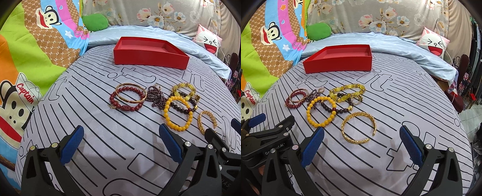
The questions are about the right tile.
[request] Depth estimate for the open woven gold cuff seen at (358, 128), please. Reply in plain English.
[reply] Roughly 151 mm.
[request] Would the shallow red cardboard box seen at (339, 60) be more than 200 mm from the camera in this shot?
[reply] yes
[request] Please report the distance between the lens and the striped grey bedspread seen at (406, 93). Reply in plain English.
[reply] Approximately 215 mm.
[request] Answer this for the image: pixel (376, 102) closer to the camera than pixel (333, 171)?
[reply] no
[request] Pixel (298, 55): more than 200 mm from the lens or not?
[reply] yes
